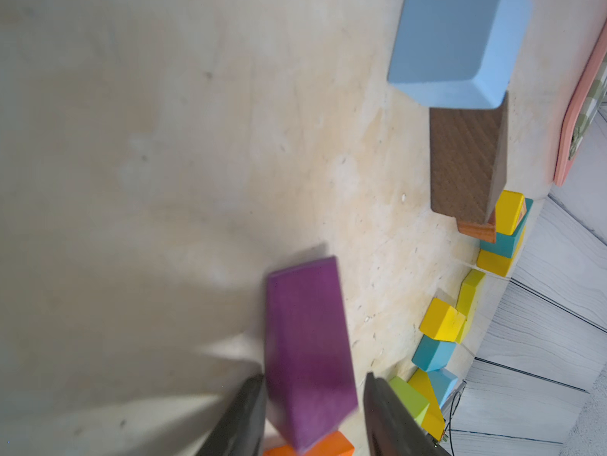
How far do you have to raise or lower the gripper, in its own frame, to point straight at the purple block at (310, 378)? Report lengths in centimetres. 1.2 cm up
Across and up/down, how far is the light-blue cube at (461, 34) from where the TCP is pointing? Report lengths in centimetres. 4.5 cm to the right and 10.4 cm up
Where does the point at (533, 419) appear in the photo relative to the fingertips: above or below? Below
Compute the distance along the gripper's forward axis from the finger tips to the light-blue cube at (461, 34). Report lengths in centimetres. Approximately 3.0 cm
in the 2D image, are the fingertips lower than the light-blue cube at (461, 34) Yes
